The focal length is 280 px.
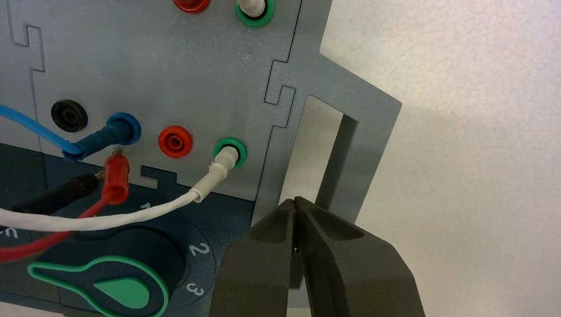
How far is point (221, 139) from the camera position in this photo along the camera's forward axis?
0.388 feet

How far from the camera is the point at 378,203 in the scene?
0.23 metres

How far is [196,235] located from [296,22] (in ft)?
0.35

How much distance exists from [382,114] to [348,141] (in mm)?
17

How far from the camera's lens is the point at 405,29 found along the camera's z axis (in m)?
0.18

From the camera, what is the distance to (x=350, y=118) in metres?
0.12

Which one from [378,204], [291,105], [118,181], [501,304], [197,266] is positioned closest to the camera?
[118,181]

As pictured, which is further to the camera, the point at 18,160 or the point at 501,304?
the point at 501,304

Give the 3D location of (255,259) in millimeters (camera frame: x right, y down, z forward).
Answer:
(-7, 28, 75)

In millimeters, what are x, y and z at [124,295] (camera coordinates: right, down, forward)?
(-72, 64, 129)

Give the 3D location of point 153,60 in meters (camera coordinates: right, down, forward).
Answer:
(-0.048, -0.037, 0.107)

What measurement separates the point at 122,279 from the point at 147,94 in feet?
0.27

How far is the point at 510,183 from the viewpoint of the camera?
21.2cm

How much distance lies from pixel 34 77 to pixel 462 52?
0.23 metres

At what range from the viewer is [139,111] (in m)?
0.12

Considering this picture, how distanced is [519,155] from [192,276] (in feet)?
0.78

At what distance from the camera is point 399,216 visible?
229 millimetres

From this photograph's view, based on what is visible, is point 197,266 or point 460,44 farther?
point 460,44

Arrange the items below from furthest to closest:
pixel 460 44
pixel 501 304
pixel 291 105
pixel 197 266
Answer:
pixel 501 304 > pixel 460 44 > pixel 197 266 > pixel 291 105

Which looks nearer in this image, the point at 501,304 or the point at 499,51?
the point at 499,51

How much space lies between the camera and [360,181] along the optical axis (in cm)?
12.2

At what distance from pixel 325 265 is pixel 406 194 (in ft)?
0.53

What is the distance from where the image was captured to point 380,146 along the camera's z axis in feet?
0.38
